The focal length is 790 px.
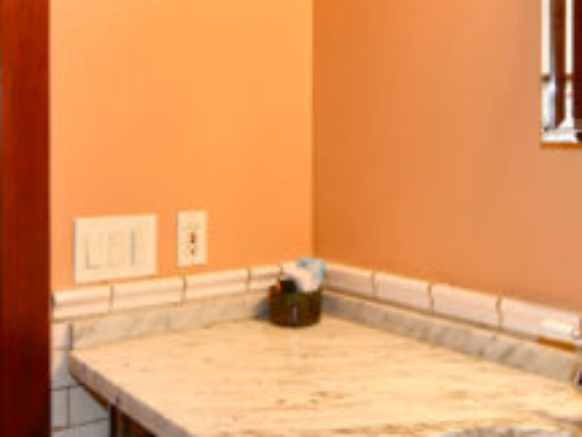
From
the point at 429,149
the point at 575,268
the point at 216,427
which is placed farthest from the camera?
the point at 429,149

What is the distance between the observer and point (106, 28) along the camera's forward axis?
141 centimetres

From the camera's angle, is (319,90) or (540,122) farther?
(319,90)

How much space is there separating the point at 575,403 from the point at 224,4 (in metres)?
0.97

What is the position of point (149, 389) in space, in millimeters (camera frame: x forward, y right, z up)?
(1146, -203, -246)

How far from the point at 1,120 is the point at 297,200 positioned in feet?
2.11

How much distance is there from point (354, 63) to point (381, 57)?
0.08 m

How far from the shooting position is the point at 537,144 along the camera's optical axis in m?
1.27

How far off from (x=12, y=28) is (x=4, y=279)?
41cm

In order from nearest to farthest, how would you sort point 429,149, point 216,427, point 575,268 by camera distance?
point 216,427, point 575,268, point 429,149

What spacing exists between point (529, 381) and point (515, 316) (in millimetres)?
116

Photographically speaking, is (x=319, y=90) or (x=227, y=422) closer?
(x=227, y=422)

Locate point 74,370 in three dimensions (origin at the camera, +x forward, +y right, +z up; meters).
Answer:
(1.34, -0.37, -0.26)

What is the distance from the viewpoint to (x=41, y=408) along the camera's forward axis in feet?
4.41

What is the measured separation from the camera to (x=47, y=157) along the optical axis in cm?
134

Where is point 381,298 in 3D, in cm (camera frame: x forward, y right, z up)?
(152, 17, -15)

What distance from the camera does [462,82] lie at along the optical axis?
138 cm

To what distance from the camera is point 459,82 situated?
1388 millimetres

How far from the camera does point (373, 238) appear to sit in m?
1.57

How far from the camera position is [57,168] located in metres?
1.36

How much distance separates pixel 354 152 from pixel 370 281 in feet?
0.87

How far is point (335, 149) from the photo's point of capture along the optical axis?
5.41 feet
